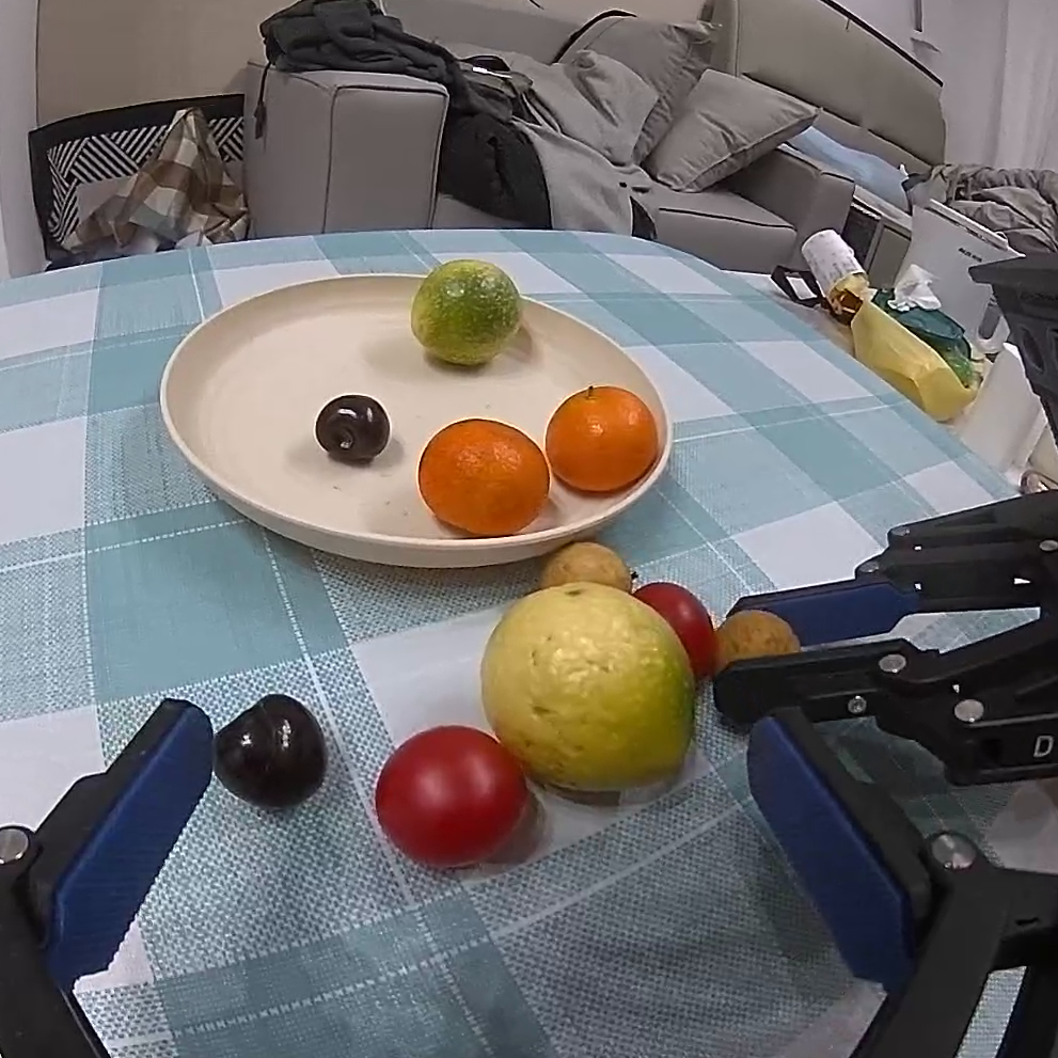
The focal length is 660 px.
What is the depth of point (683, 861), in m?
0.14
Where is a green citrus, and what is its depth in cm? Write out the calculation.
Location: (467, 313)
Edges: (435, 361), (495, 266)
Size in pixels = sqrt((495 - 435)^2 + (361 - 266)^2) = 112 px
Physical size ≈ 4.9 cm
Distance from the camera = focal length * physical size / size in pixels = 660 * 4.9 / 112 = 28.9 cm
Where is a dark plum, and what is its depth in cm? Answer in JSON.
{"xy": [272, 747], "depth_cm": 12.7}
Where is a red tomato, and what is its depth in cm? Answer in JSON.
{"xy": [451, 792], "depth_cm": 12.1}
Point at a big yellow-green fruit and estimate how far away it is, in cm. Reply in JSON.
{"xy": [587, 689], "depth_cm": 12.9}
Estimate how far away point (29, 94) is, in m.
0.87
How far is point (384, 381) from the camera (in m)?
0.28
